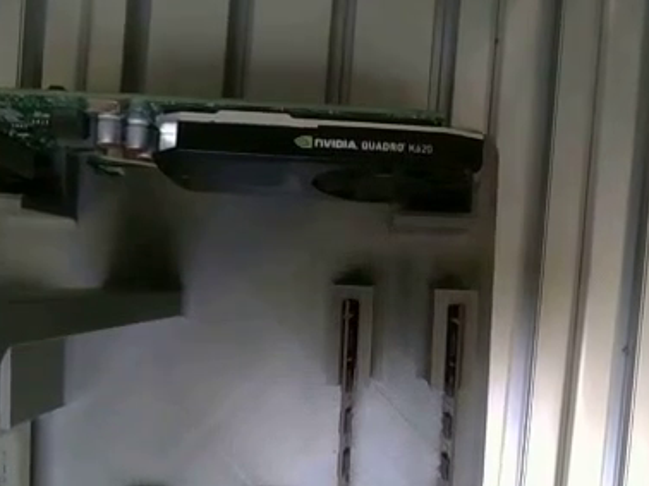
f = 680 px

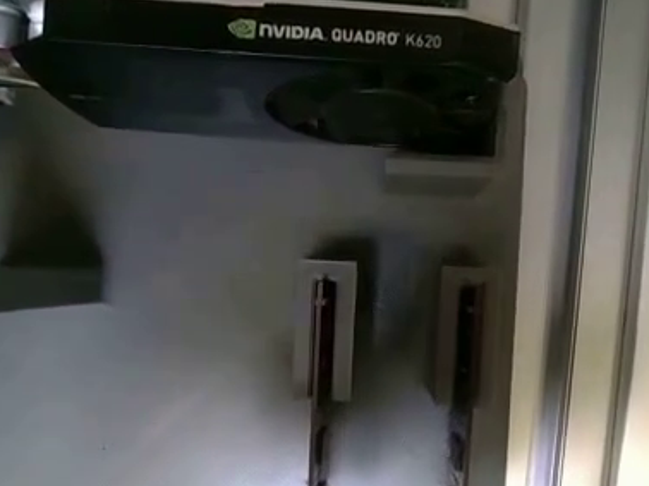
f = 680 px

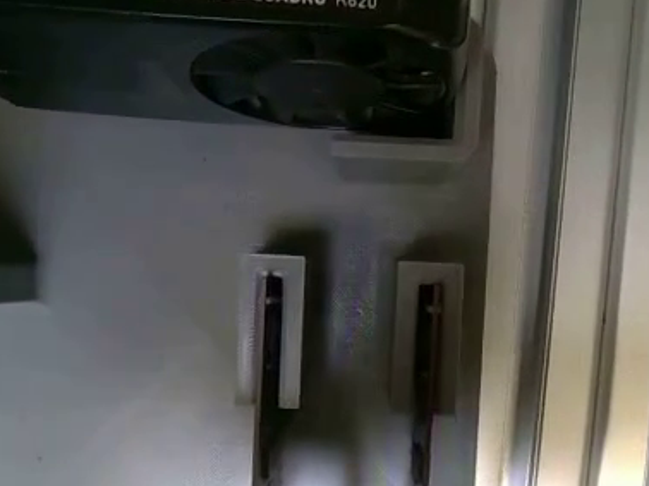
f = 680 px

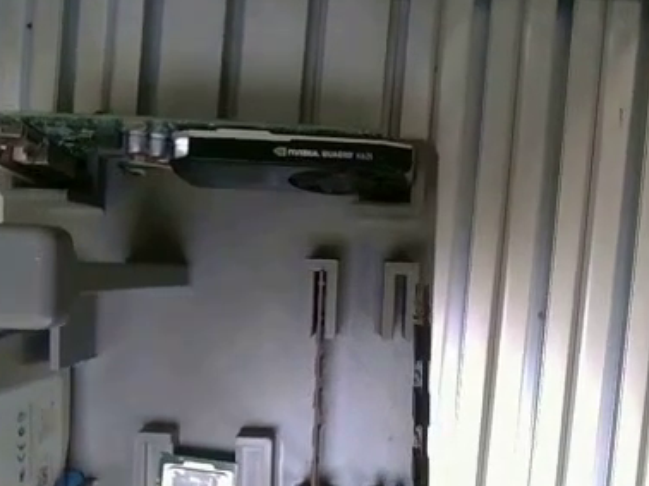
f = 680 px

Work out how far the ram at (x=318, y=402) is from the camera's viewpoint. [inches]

12.6

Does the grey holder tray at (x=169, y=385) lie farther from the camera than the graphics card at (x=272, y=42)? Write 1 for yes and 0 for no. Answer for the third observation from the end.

1

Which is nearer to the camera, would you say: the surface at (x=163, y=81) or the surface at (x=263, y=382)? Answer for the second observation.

surface at (x=163, y=81)

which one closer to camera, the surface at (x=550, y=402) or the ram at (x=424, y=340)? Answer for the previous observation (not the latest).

ram at (x=424, y=340)

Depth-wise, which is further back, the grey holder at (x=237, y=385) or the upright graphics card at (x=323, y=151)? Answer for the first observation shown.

grey holder

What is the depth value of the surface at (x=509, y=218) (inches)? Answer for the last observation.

12.7

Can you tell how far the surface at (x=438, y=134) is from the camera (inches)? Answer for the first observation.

7.1

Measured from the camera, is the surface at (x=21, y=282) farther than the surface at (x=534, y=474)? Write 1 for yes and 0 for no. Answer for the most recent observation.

0

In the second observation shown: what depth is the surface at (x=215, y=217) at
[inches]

7.6

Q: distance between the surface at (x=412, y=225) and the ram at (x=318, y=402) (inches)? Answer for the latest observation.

3.7

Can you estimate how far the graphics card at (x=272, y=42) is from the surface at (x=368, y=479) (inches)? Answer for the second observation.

4.9

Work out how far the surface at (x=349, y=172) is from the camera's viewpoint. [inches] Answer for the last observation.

10.1

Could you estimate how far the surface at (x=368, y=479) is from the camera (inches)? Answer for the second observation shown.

7.4

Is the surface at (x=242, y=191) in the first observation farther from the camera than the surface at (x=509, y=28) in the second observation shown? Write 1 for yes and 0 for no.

1

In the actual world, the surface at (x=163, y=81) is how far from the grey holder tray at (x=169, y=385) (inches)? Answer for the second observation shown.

3.6

